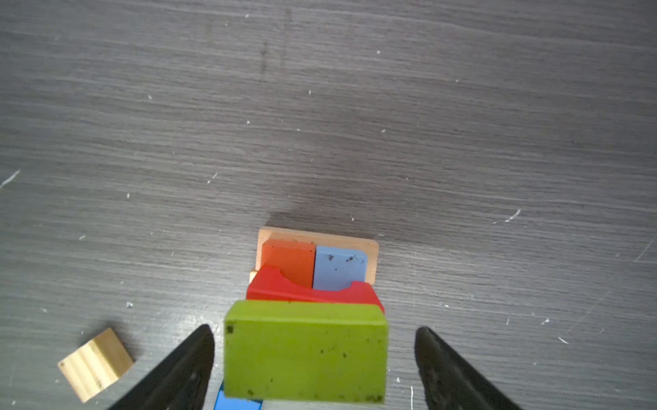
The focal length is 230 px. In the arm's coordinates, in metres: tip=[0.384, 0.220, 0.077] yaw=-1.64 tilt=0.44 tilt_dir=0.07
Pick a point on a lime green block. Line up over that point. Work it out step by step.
Lime green block: pixel (302, 351)
Spot straight below the gripper: (314, 337)
Offset right in the picture ≈ -0.003 m
Offset up in the picture ≈ 0.004 m
Picture right, in the arm's axes = (cos(yaw), sin(yaw)) = (cos(-1.64), sin(-1.64)) = (-0.069, -0.998)
Picture up, in the arm's axes = (-sin(yaw), cos(yaw)) = (0.998, -0.069)
Move = offset right × picture right + offset up × picture up = -0.003 × (-0.069, -0.998) + 0.004 × (0.998, -0.069) = (0.004, 0.003) m
New position = tip + move = (0.384, 0.220) + (0.004, 0.003) = (0.388, 0.223) m
Distance to move = √(0.004² + 0.003²) = 0.005 m
Lined up already (within 0.02 m)? 0.005 < 0.02, so yes
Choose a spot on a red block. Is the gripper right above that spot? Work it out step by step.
Red block: pixel (270, 286)
Spot straight below the gripper: (314, 337)
Offset right in the picture ≈ -0.020 m
Offset up in the picture ≈ 0.016 m
Picture right, in the arm's axes = (cos(yaw), sin(yaw)) = (cos(-1.64), sin(-1.64)) = (-0.069, -0.998)
Picture up, in the arm's axes = (-sin(yaw), cos(yaw)) = (0.998, -0.069)
Move = offset right × picture right + offset up × picture up = -0.020 × (-0.069, -0.998) + 0.016 × (0.998, -0.069) = (0.017, 0.019) m
New position = tip + move = (0.384, 0.220) + (0.017, 0.019) = (0.401, 0.239) m
Distance to move = √(0.017² + 0.019²) = 0.025 m
Lined up (within 0.02 m)? 0.025 ≥ 0.02, so no
